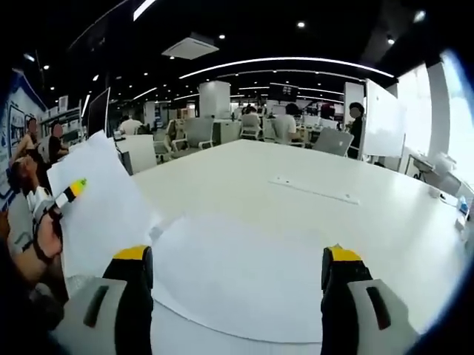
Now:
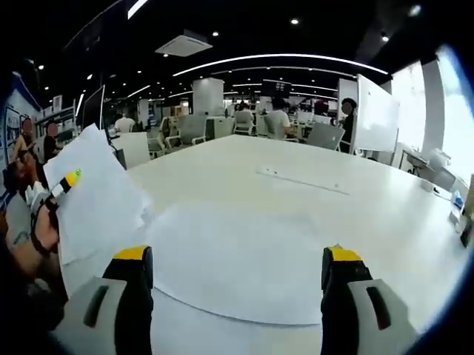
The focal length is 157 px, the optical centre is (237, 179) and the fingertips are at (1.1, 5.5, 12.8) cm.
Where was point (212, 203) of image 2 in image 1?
[221, 214]
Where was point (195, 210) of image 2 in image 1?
[204, 222]
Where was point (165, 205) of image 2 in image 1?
[171, 215]
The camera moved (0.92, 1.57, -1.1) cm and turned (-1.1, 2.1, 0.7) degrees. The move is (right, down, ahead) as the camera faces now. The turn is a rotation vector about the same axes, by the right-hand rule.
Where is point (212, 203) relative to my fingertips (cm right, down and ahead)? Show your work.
In image 1: (221, 214)
Lens distortion: small
With the camera's turn undone = (221, 214) rotated by (1.1, -2.1, -0.7) degrees = (216, 211)
Shift in y = 211 - 203 = 8 px, too small to triangulate
Depth ~ 33.8 cm
Right of the camera = (x - centre x) * depth / focal length = (212 - 237) * 33.8 / 157 = -5.4 cm
Down from the camera = (y - centre y) * depth / focal length = (203 - 179) * 33.8 / 157 = 5.2 cm
Offset = (right, down, depth) - fingertips = (-5.4, 5.2, 33.8) - (1.1, 5.5, 12.8) = (-6.5, -0.3, 21.0) cm
Between the fingers? no
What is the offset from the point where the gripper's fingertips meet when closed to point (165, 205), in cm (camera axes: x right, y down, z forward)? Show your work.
In image 1: (171, 215)
Lens distortion: small
With the camera's turn undone = (171, 215) rotated by (1.1, -2.1, -0.7) degrees = (165, 213)
Shift in y = 213 - 205 = 8 px, too small to triangulate
Depth ~ 31.9 cm
Right of the camera ~ -16.0 cm
Down from the camera ~ 5.9 cm
Offset = (right, down, depth) - fingertips = (-16.0, 5.9, 31.9) - (1.1, 5.5, 12.8) = (-17.1, 0.4, 19.1) cm
Between the fingers? no
